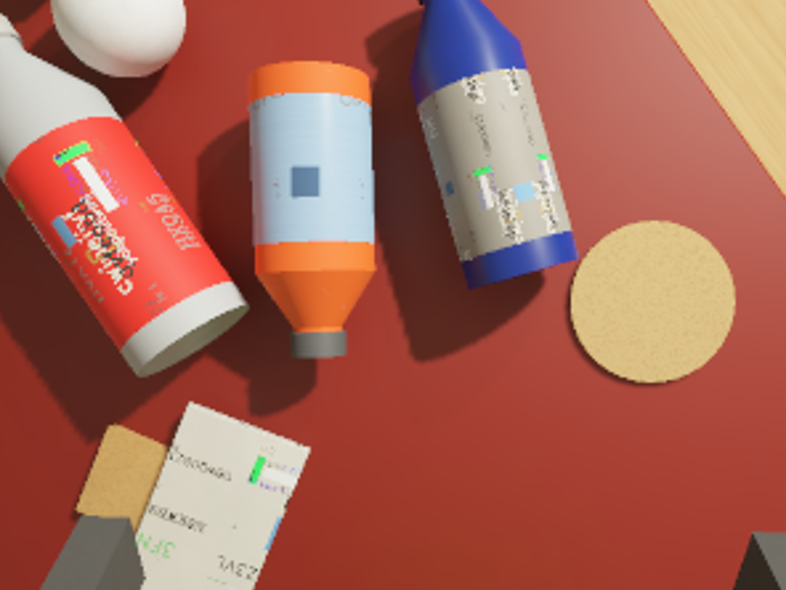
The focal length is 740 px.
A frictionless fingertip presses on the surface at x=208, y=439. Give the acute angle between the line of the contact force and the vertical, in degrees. 9
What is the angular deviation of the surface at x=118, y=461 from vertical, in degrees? 90
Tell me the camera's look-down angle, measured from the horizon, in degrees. 84
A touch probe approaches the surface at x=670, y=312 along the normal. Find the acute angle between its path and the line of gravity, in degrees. 0
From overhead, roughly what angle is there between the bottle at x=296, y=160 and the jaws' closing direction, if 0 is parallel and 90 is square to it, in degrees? 87
